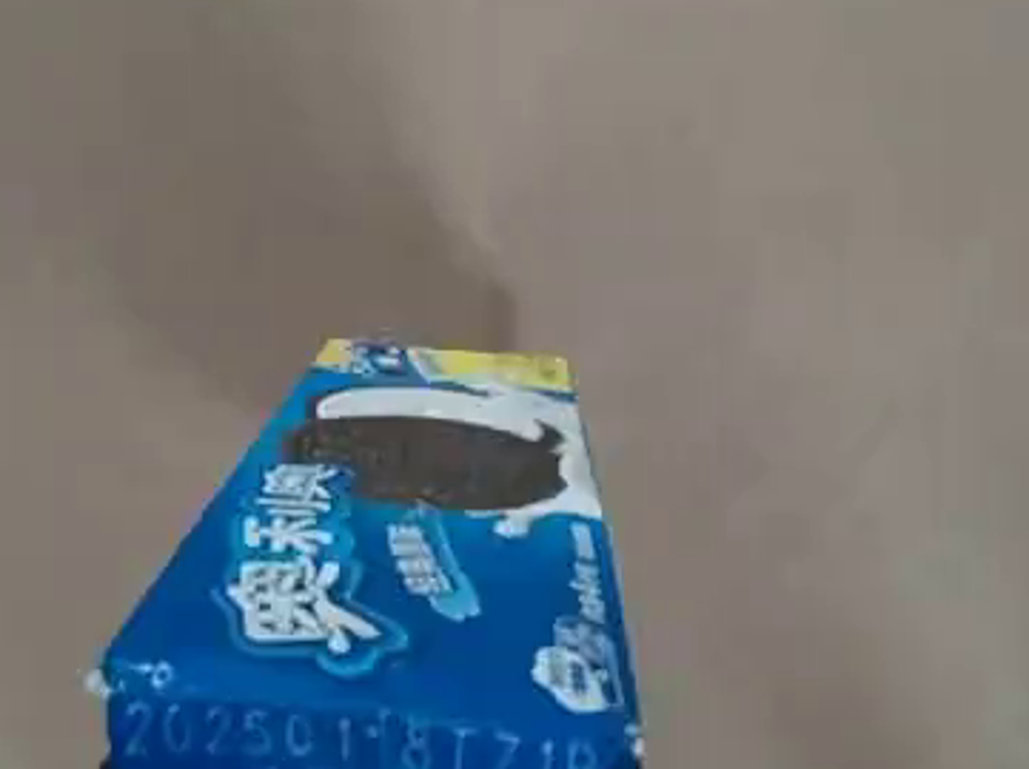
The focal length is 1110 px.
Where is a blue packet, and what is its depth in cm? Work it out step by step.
Position in the image: (374, 699)
Edges: (106, 699), (634, 699)
Span in the image = 634 − 106 = 528 px
True span ≈ 5.1 cm
Distance = focal length × true span / span in the image = 1110 × 5.1 / 528 = 10.7 cm
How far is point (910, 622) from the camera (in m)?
0.322
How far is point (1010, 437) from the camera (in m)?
0.309
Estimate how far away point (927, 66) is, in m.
0.291
